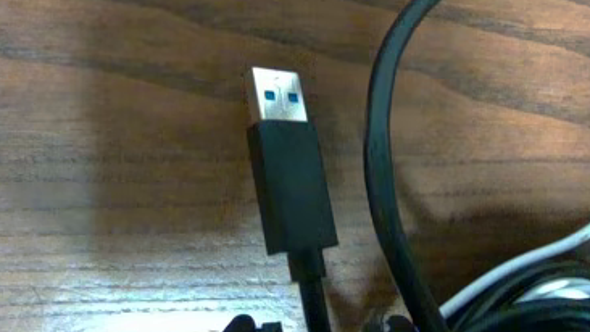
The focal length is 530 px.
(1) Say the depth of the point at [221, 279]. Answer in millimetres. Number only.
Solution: 124
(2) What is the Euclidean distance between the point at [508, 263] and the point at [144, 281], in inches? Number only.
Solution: 3.6
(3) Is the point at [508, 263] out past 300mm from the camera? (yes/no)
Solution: no
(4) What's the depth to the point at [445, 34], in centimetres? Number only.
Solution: 12.4
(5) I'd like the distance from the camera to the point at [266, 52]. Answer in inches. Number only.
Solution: 4.6
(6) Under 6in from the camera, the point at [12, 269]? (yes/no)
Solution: yes
